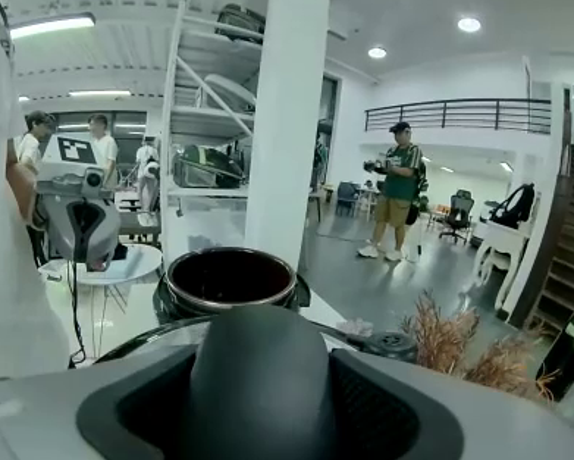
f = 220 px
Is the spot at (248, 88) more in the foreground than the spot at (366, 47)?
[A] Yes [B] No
A
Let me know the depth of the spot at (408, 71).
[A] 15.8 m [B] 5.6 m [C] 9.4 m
B
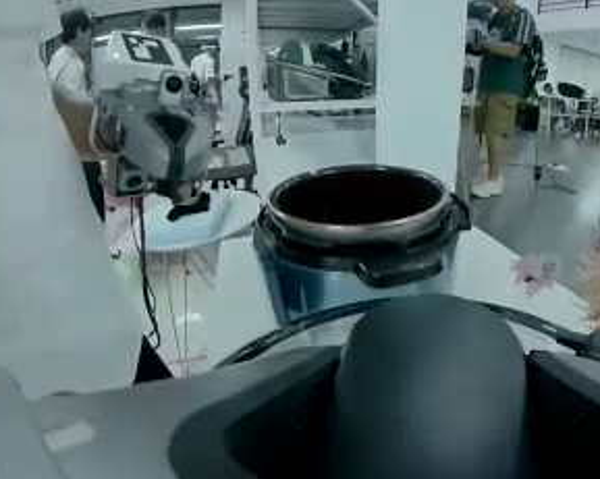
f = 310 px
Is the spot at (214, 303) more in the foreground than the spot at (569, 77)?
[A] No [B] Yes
B
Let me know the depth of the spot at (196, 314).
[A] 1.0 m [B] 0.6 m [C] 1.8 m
C
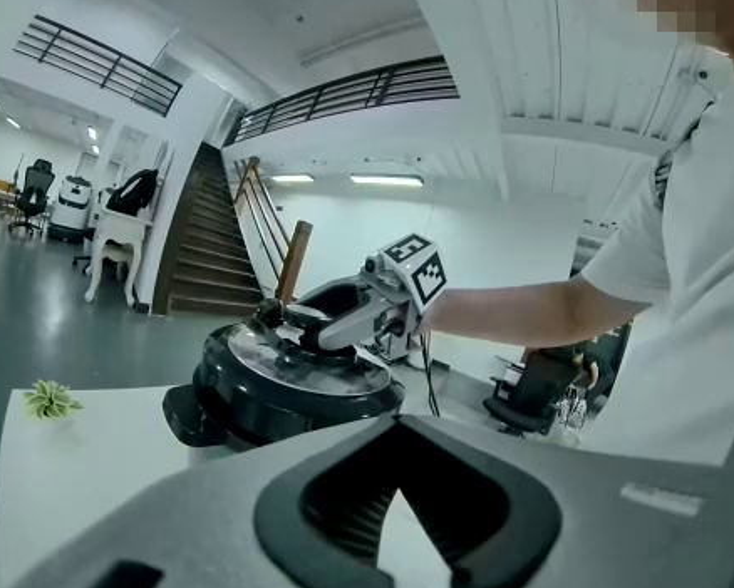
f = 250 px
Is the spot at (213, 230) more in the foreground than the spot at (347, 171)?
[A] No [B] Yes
B
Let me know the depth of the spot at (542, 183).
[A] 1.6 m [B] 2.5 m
B
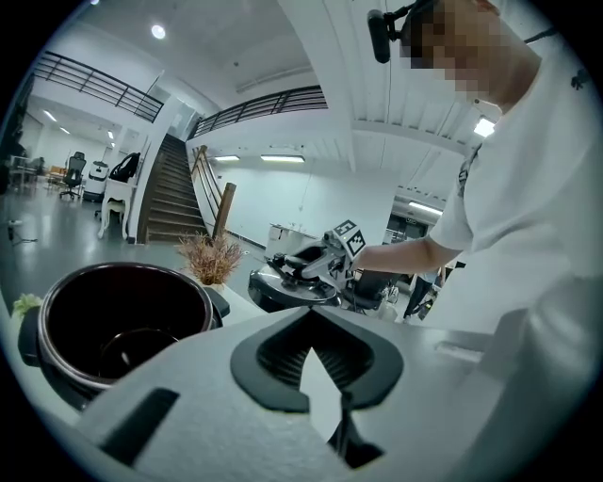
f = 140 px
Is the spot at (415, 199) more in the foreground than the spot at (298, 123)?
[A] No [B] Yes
A
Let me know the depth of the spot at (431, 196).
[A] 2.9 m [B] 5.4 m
A
